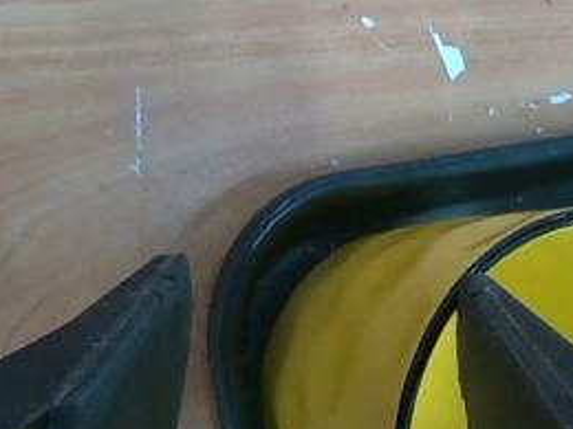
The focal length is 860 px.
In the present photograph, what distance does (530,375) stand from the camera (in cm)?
9.6

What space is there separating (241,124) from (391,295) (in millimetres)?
72

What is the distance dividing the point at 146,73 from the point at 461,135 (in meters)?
0.093

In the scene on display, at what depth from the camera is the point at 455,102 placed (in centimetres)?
24.6

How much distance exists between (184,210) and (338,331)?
5.6cm

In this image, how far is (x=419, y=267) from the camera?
16.8 cm

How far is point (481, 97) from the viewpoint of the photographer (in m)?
0.250

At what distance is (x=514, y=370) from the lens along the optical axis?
10.0cm

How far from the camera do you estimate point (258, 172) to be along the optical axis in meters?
0.222

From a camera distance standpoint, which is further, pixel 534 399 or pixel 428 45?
pixel 428 45

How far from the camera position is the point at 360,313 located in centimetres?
17.6

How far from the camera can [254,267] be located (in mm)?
206

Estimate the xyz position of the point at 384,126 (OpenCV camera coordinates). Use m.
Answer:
(0.027, -0.024, 0.237)

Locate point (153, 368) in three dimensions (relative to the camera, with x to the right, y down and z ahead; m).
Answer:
(-0.018, 0.021, 0.121)

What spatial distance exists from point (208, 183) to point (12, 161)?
0.047 meters

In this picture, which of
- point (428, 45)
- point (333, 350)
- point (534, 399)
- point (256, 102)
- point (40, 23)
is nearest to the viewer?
point (534, 399)

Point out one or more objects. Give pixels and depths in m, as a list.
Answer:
- yellow cup (355, 383): 0.164 m
